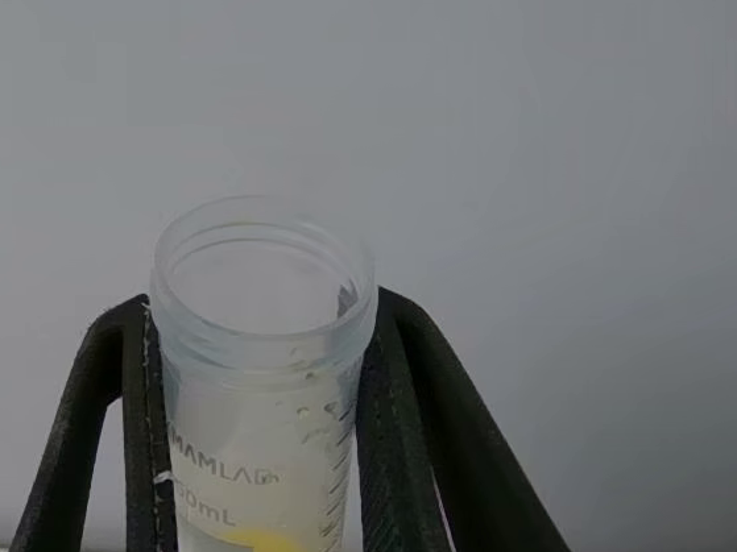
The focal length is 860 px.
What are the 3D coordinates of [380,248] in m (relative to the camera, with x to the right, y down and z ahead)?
(0.003, -0.010, 0.337)

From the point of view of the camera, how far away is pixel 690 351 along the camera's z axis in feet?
1.255

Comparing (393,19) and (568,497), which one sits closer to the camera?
(393,19)

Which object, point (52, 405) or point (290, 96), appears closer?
point (290, 96)

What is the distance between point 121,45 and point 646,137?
18.5cm

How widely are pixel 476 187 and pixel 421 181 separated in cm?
2.1

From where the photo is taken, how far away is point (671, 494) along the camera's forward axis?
421 millimetres

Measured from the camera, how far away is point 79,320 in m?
0.331

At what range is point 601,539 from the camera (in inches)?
16.94

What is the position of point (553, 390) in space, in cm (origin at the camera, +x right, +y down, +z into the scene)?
(7.5, 4.9, 38.2)

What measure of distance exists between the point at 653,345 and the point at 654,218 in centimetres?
5.8

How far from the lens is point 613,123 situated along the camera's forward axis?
32.8 centimetres

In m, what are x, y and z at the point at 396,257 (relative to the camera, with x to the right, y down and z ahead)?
(0.009, -0.007, 0.340)

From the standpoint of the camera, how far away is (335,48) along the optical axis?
11.73 inches

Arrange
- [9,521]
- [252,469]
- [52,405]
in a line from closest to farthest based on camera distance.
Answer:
[252,469] → [52,405] → [9,521]

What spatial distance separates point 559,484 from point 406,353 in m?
0.273

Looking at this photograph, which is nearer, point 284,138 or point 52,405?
point 284,138

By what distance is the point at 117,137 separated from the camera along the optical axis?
0.982ft

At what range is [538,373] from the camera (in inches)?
14.83

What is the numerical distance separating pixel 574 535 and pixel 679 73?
0.712 feet

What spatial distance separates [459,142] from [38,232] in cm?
15.7

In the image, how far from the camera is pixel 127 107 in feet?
0.967

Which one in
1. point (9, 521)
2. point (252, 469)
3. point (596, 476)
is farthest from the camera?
point (596, 476)
